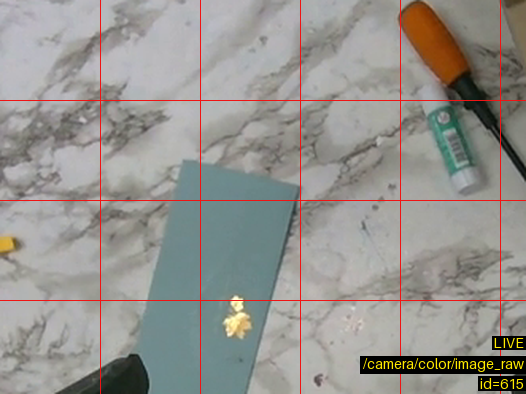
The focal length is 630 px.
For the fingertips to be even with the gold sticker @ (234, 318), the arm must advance 228 mm.
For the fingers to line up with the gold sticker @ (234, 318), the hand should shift 87 mm to the left.
